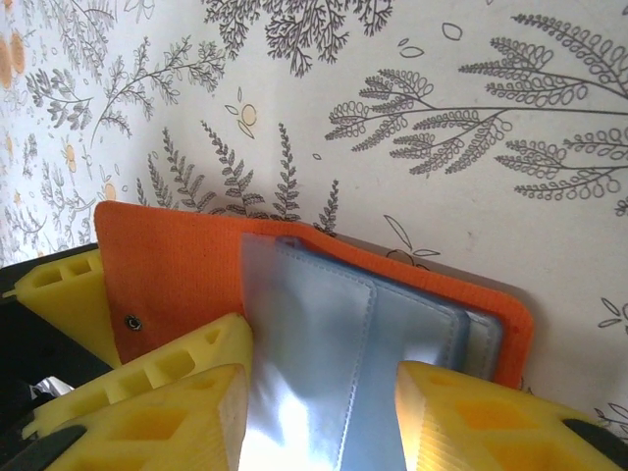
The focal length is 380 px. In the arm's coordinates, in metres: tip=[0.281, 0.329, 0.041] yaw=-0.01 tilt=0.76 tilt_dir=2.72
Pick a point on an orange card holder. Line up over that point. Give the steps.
Orange card holder: pixel (186, 260)
Going straight down, the gripper lands at: (357, 358)
Error right in the image: about -0.066 m
Error up in the image: about 0.020 m
Image right, in the arm's axes = (cos(yaw), sin(yaw)) = (cos(-0.01), sin(-0.01)) = (1.000, -0.010)
Image up, in the arm's axes = (-sin(yaw), cos(yaw)) = (0.010, 1.000)
Move = error right * image right + error up * image up = -0.066 * (1.000, -0.010) + 0.020 * (0.010, 1.000) = (-0.066, 0.021) m
Target = tip + move = (0.281, 0.329) + (-0.066, 0.021) = (0.215, 0.350) m
Distance to move = sqrt((-0.066)^2 + 0.021^2) = 0.069 m
Lined up before moving (within 0.02 m)? 0.069 >= 0.02, so no
